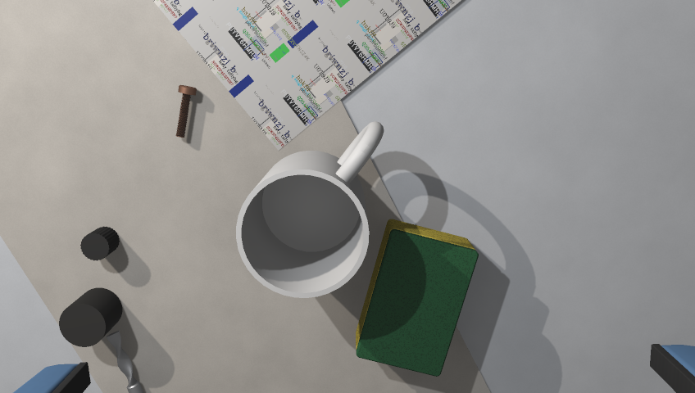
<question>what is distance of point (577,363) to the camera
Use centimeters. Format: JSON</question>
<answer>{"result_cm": 43.4}</answer>
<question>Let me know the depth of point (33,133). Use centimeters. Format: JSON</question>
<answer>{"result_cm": 39.9}</answer>
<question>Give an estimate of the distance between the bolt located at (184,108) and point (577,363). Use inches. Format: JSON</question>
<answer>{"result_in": 13.1}</answer>
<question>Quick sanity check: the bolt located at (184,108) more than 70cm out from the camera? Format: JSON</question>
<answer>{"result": false}</answer>
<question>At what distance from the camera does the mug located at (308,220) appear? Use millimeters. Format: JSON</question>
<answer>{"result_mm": 407}</answer>
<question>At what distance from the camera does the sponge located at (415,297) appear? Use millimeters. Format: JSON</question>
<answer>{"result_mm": 385}</answer>
